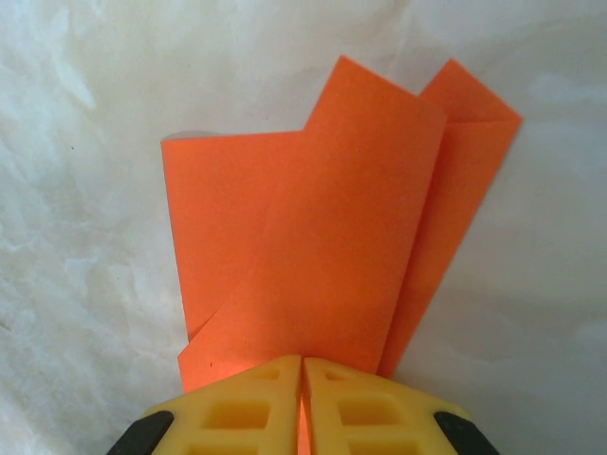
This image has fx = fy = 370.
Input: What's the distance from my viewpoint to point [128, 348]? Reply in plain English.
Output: The camera is 0.127 meters from point [128, 348].
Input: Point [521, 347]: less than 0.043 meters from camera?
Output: nope
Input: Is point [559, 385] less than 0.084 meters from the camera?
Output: yep
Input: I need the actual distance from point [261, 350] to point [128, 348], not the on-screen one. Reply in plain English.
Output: My estimate is 0.062 meters.
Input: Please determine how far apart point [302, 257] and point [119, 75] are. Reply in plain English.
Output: Close to 0.065 meters.
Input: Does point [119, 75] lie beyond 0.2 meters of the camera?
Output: nope
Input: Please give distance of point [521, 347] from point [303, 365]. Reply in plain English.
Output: The distance is about 0.044 meters.
